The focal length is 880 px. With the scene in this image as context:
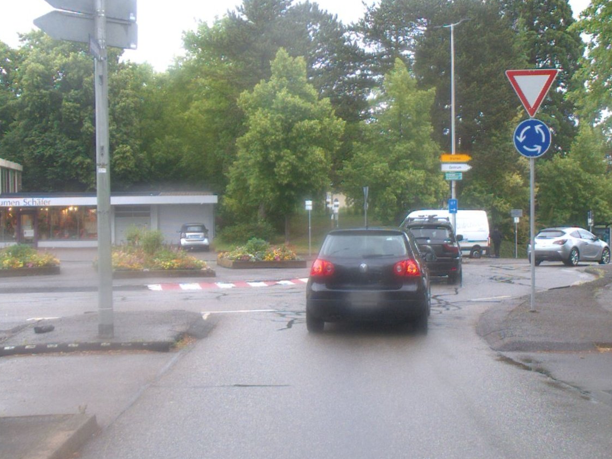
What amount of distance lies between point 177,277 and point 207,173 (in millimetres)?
50584

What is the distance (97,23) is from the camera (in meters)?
11.2

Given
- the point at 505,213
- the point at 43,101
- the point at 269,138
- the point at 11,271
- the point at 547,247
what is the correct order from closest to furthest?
the point at 11,271 < the point at 547,247 < the point at 269,138 < the point at 505,213 < the point at 43,101

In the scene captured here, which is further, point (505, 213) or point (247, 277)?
point (505, 213)

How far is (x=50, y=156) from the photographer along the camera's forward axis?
69472 millimetres

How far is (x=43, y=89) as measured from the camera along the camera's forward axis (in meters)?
68.1

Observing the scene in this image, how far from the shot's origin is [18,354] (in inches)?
420

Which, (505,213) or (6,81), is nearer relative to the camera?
(505,213)

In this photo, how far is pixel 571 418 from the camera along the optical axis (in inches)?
277

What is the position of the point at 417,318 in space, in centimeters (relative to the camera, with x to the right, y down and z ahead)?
(150, 114, 1189)

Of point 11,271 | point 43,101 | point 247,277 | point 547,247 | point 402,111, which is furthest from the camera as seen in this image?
point 43,101

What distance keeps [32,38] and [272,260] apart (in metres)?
52.8

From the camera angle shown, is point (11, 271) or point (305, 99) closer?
point (11, 271)

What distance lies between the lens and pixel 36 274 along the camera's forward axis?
1064 inches

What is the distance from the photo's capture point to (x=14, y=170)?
66.5 metres

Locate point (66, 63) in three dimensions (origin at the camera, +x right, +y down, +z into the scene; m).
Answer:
(-18.48, -12.24, 68.47)

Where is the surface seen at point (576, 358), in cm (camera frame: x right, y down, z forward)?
(308, 140, 1002)

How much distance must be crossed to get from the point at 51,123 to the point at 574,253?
4808cm

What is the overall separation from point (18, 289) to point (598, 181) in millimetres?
46831

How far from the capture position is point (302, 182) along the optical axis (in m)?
48.5

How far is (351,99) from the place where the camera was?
68971 mm

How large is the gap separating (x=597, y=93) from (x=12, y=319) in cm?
1564

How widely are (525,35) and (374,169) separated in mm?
26585
